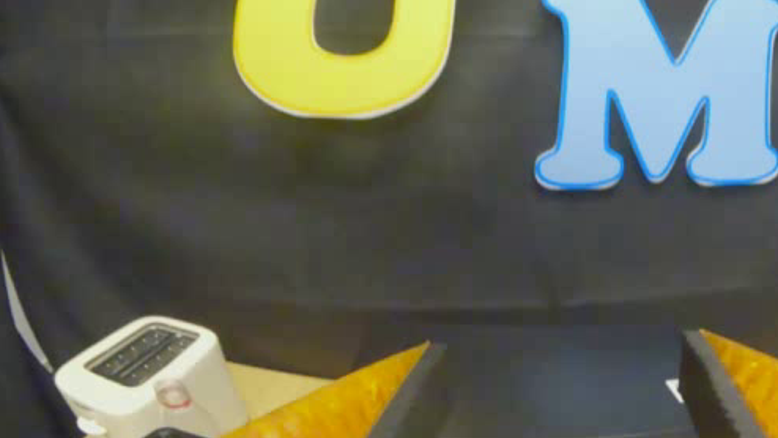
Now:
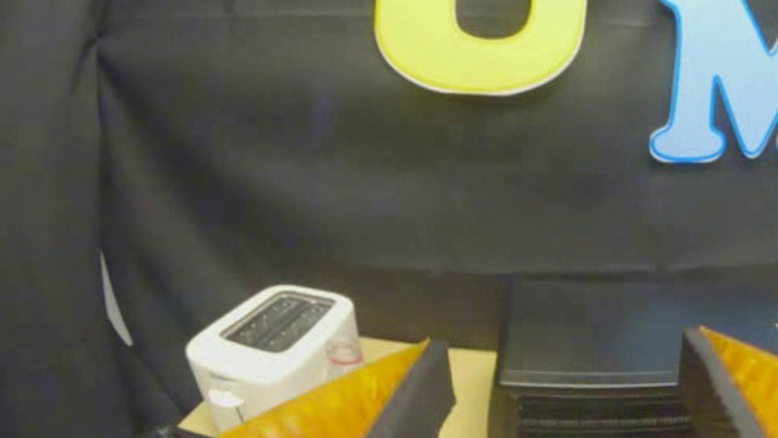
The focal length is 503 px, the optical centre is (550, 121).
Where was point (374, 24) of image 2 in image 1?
[233, 42]
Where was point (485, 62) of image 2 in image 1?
[345, 80]
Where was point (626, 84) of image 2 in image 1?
[509, 101]
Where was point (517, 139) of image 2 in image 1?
[390, 164]
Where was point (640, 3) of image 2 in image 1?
[524, 11]
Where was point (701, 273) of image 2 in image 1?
[602, 309]
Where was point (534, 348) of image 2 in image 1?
hidden
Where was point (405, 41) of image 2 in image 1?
[262, 60]
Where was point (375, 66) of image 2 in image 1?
[237, 88]
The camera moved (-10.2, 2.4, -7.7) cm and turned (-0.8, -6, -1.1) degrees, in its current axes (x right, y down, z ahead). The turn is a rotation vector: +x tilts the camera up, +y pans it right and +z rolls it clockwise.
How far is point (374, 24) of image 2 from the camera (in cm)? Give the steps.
Same point in image 1: (233, 42)
Lens distortion: too large to triangulate
Estimated depth ≈ 69.8 cm
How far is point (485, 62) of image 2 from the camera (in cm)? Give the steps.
Same point in image 1: (345, 80)
Lens distortion: too large to triangulate
Estimated depth ≈ 70.7 cm
